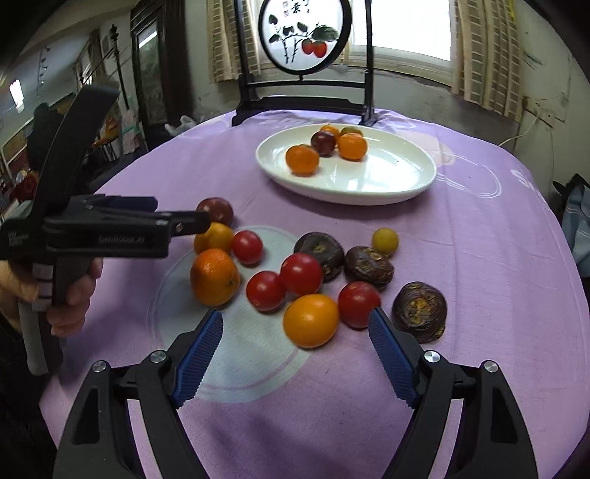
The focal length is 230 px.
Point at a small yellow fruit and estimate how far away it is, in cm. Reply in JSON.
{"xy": [384, 241], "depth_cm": 18.9}
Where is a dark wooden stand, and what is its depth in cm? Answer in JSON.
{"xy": [302, 99], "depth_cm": 48.6}
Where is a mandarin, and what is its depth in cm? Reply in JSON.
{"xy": [213, 276], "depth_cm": 15.3}
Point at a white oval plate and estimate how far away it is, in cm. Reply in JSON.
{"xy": [350, 195], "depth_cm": 20.8}
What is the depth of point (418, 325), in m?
0.131
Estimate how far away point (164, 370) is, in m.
0.065
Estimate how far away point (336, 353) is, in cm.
14.3
